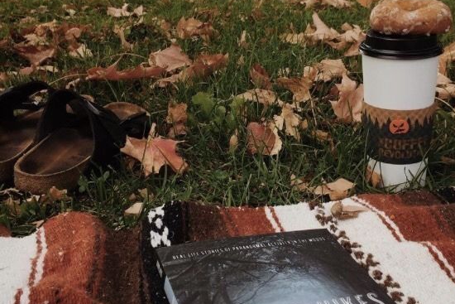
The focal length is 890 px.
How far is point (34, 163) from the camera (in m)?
0.975
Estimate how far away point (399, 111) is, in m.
0.899
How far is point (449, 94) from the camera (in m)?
1.112
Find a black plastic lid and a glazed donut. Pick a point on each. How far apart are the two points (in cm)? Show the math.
Black plastic lid: pixel (399, 45), depth ≈ 86.5 cm
Glazed donut: pixel (410, 16), depth ≈ 85.7 cm
Offset across the image ≈ 2.9 cm
Depth offset = 86.5 − 85.7 = 0.8 cm
Distance = √(offset across the image² + depth offset²) = √(2.9² + 0.8²) = 3.0 cm
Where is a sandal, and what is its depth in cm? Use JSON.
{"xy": [69, 143], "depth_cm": 101.6}
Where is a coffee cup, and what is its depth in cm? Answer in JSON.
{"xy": [398, 102], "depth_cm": 89.8}
